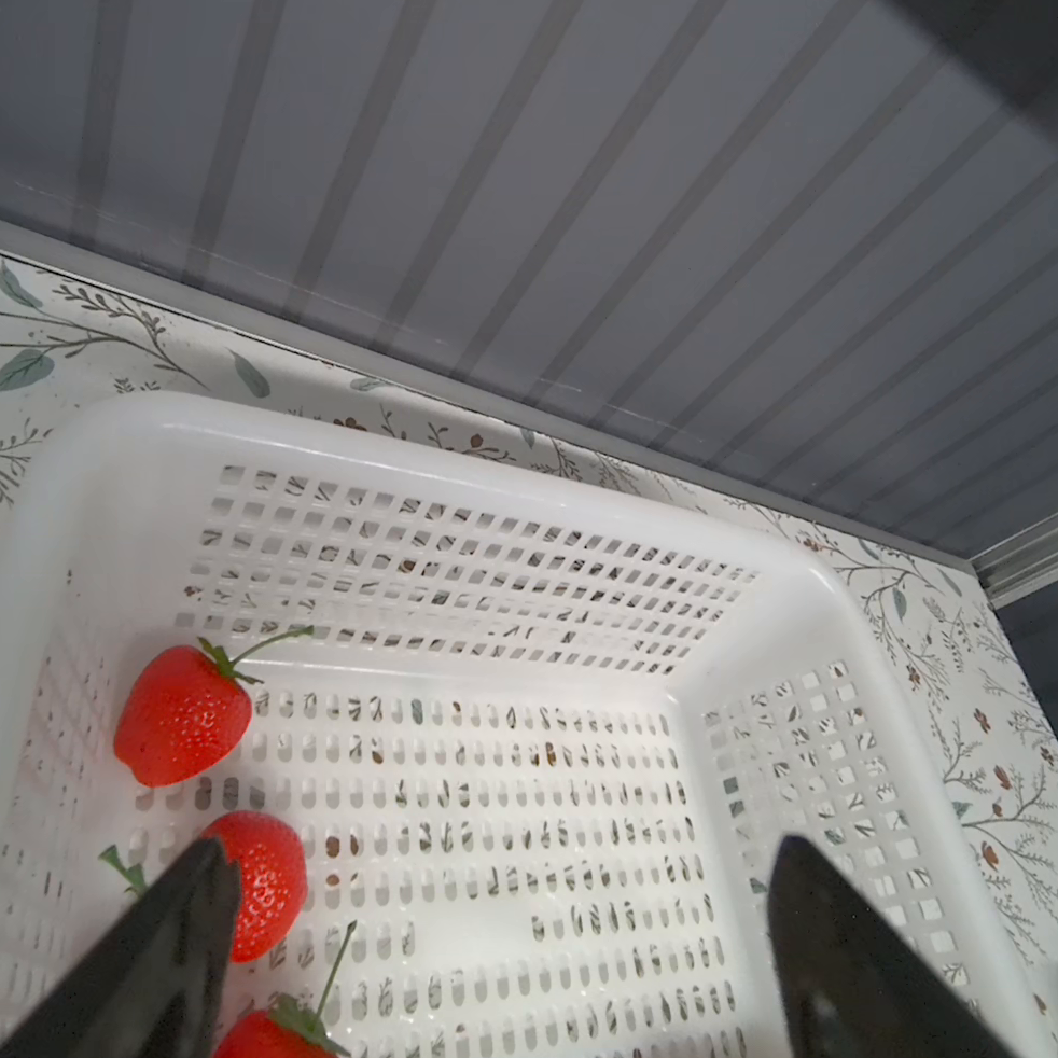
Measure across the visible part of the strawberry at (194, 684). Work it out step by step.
Physical size ≈ 3.8 cm
Endpoints: (154, 657), (249, 721)
Size in the image = √((249 − 154)² + (721 − 657)²) = 115 px
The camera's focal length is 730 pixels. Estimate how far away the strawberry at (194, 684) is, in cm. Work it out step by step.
Depth = focal length × physical size / size in the image = 730 × 3.8 / 115 = 24.1 cm
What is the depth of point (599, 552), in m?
0.31
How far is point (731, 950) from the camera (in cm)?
33.1
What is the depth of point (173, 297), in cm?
38.3
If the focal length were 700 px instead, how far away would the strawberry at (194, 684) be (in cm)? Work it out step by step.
Depth = focal length × physical size / size in the image = 700 × 3.8 / 115 = 23.1 cm
